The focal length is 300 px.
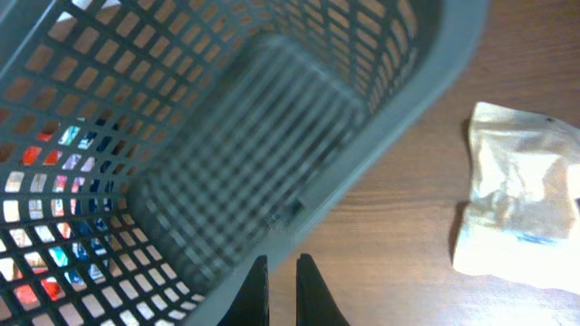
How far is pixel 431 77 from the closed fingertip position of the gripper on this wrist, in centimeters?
11.1

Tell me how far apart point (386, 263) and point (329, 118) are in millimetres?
211

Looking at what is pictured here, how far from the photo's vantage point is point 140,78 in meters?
0.365

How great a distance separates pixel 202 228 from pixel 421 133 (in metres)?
0.342

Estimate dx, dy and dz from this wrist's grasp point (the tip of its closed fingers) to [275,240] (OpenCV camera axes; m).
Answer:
(-0.006, 0.005, 0.055)

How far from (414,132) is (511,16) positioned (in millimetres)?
195

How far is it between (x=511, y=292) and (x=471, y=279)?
1.71 inches

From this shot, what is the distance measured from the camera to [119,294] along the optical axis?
1.107 ft

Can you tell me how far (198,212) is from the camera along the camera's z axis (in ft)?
1.461

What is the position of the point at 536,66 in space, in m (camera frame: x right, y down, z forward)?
(0.317, -0.121, 0.370)

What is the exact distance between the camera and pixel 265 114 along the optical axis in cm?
43.5

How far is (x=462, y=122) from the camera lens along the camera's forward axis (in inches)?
15.16

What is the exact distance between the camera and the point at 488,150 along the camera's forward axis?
35.3 centimetres

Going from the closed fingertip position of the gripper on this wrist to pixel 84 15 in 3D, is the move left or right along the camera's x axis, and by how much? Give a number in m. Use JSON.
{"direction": "left", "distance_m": 0.185}

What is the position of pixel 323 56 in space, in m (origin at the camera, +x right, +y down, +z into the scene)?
(0.049, -0.141, 0.393)

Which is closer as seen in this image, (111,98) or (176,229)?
(111,98)

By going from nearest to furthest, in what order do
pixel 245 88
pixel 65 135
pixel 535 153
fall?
pixel 535 153 < pixel 65 135 < pixel 245 88

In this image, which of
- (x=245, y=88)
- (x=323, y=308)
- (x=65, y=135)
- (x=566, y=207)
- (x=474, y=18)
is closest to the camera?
(x=323, y=308)

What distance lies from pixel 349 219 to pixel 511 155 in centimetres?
20.6

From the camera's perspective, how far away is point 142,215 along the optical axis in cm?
46.4

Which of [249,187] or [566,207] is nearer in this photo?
[566,207]

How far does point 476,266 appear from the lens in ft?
1.164

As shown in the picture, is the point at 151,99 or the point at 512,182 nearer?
the point at 512,182

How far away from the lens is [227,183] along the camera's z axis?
1.439 ft

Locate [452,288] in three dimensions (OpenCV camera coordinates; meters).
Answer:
(0.208, 0.160, 0.367)

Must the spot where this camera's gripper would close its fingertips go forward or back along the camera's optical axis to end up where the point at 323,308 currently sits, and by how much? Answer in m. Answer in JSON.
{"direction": "back", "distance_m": 0.034}

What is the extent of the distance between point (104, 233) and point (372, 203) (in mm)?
367
